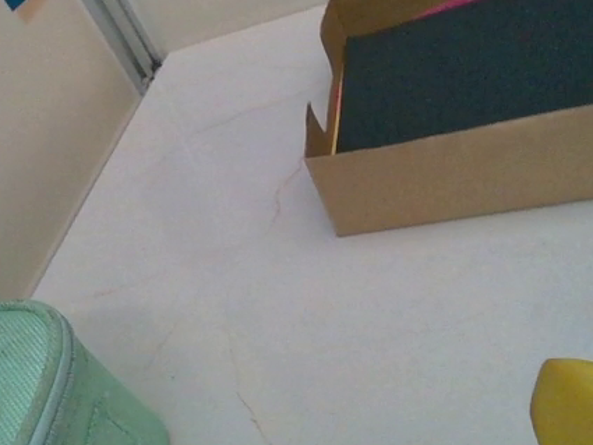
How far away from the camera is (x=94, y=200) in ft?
1.451

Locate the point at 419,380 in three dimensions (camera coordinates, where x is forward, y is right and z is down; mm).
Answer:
(243, 51, 67)

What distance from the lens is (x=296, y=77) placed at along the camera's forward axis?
46.5cm

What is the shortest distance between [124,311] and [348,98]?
205mm

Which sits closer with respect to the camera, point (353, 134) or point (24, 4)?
point (353, 134)

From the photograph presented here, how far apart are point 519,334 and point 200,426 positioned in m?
0.149

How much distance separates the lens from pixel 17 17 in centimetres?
48.8

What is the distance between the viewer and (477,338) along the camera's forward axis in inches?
9.72

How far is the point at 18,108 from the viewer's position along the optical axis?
47.6 centimetres

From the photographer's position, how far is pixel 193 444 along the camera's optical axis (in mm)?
257

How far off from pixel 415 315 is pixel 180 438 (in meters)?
0.124

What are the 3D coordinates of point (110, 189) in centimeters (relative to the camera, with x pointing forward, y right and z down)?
(44.5, -15.5, -2.8)

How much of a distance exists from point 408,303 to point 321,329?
0.143ft

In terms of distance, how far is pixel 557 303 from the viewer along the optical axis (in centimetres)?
24.5

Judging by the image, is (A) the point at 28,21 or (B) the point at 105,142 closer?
(A) the point at 28,21

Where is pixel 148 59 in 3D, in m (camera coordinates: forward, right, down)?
(0.654, -0.183, -0.202)

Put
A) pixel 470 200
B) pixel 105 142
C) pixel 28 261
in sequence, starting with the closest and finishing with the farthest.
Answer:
pixel 470 200 < pixel 28 261 < pixel 105 142

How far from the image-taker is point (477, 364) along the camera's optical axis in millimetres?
238

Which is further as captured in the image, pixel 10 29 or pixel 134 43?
pixel 134 43

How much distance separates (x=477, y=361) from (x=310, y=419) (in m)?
0.075

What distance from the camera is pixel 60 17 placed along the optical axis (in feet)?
1.790

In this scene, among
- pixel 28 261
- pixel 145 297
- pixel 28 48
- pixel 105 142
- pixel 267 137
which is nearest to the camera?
pixel 145 297

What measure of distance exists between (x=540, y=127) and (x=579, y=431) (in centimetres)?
18.6
